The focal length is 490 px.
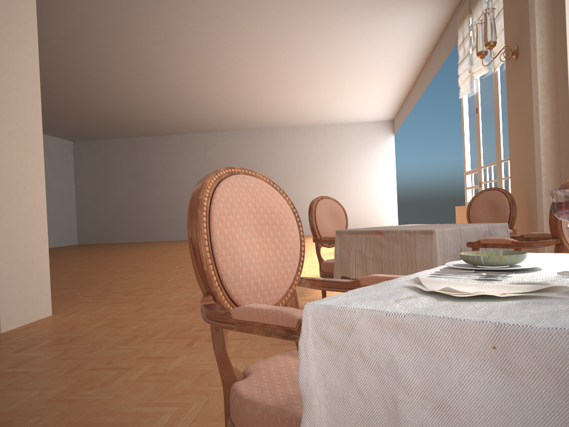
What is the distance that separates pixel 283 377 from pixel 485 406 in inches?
26.0

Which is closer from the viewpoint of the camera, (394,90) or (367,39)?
(367,39)

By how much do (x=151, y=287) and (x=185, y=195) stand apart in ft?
42.6

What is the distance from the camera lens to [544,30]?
3455 mm

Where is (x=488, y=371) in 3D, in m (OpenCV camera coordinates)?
(0.21, 0.16, 0.51)

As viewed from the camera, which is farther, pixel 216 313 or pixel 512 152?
pixel 512 152

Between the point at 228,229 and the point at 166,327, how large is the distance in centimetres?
269

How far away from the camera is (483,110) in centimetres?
645

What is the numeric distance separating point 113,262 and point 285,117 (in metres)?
8.44

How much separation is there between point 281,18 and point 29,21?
465 centimetres

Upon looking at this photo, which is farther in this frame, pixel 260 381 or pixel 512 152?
pixel 512 152

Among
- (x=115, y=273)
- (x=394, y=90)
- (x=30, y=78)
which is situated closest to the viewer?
(x=30, y=78)

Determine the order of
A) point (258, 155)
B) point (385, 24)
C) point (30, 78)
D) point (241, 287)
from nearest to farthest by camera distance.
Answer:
point (241, 287) → point (30, 78) → point (385, 24) → point (258, 155)

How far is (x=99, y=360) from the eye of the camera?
286 cm

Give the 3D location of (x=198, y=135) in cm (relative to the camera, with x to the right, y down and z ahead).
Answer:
(-323, -316, 1853)

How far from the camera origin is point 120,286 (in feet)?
20.2

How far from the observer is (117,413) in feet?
6.73

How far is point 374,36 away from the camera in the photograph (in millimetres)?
9121

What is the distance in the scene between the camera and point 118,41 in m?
8.75

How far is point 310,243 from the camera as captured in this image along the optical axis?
1288cm

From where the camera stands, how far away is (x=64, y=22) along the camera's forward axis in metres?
7.82

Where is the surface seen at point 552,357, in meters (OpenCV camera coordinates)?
(0.25, 0.13, 0.47)

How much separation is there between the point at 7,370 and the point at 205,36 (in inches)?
284
